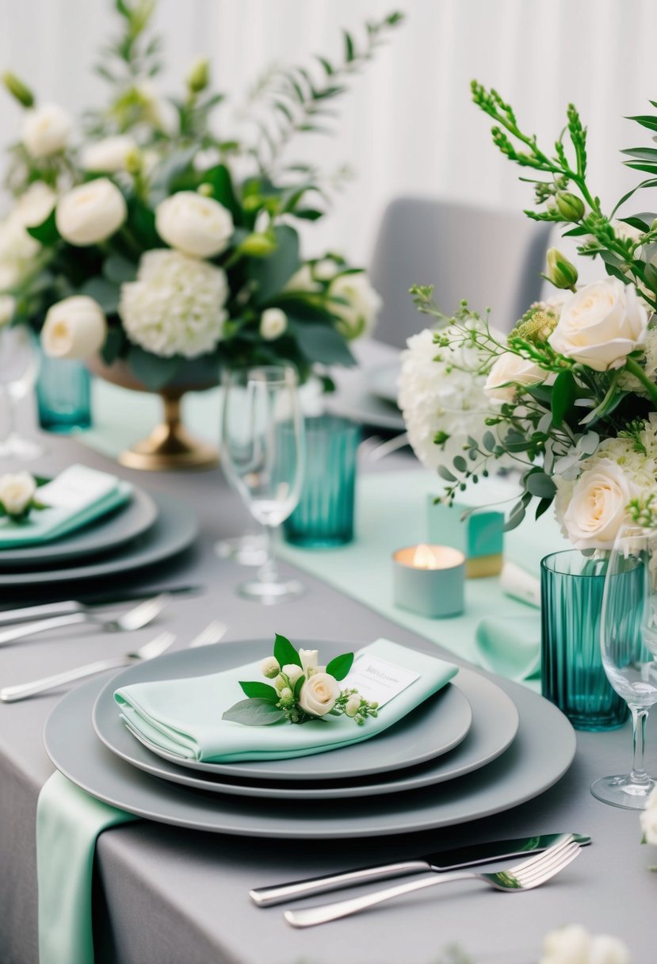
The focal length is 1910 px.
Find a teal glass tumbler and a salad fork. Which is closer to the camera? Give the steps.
Teal glass tumbler: at (575, 642), depth ≈ 126.6 cm
Salad fork: at (494, 880), depth ≈ 105.4 cm
Comparison: 105.4 < 126.6
Answer: salad fork
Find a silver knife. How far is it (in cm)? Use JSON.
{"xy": [410, 866], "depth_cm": 105.9}
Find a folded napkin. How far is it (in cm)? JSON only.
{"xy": [231, 740], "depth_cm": 111.6}
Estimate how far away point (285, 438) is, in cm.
153.6
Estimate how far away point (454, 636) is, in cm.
143.6
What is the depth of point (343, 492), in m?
1.66
